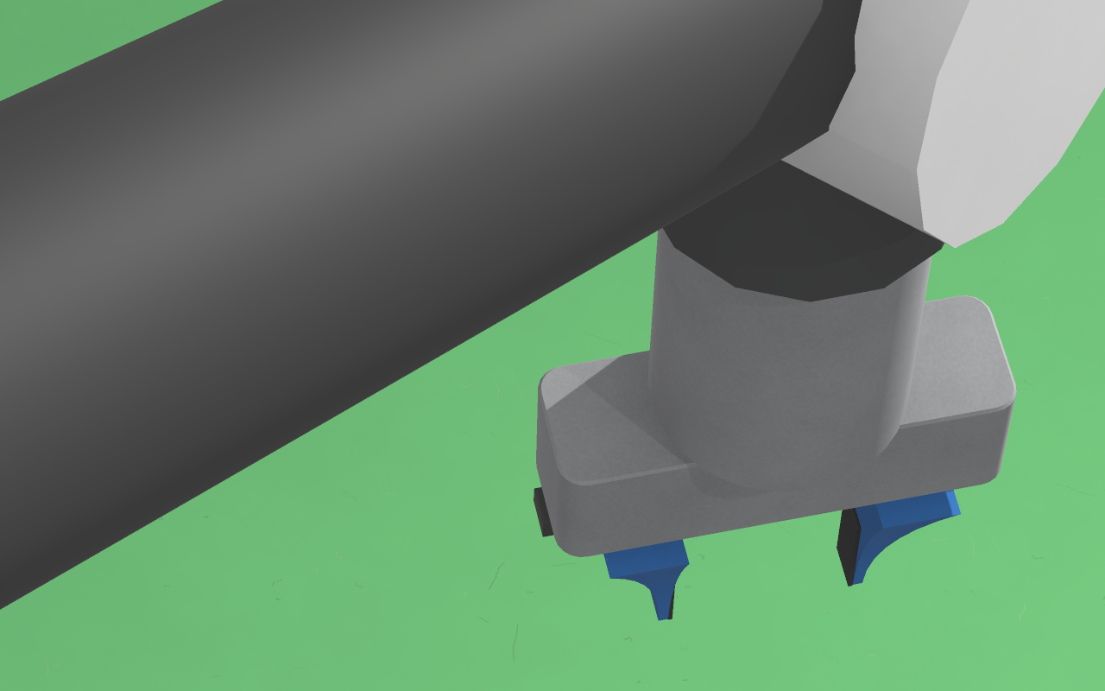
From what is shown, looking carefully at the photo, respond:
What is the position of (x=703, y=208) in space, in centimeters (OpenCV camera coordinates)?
(2.7, -2.4, 75.4)

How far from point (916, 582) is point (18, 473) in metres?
1.759

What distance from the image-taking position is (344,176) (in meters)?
0.587

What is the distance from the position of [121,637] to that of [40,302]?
1720 mm

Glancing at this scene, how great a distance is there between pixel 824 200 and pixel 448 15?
5.50 inches

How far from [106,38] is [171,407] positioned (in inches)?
79.57

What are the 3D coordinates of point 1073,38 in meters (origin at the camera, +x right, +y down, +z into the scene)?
(0.089, -0.052, 0.717)

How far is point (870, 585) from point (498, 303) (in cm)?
166.5

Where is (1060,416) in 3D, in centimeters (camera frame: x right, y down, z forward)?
(28.4, 4.0, 235.5)

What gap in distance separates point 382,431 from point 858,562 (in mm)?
1453

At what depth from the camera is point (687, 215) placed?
75.9 centimetres

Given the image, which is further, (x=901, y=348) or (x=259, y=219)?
(x=901, y=348)

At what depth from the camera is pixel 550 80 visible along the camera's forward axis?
2.035 ft

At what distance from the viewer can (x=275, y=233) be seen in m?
0.576

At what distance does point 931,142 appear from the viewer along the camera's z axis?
68.3 cm

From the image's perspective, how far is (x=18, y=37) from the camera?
256.1 cm

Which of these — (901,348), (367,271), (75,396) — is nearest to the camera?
(75,396)

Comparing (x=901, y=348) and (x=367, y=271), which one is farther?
(x=901, y=348)

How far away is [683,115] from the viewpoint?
64.4 cm

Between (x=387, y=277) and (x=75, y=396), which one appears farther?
(x=387, y=277)

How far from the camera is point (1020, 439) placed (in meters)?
2.344

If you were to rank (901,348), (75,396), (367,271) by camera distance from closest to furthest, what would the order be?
1. (75,396)
2. (367,271)
3. (901,348)

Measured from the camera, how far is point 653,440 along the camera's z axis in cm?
84.0
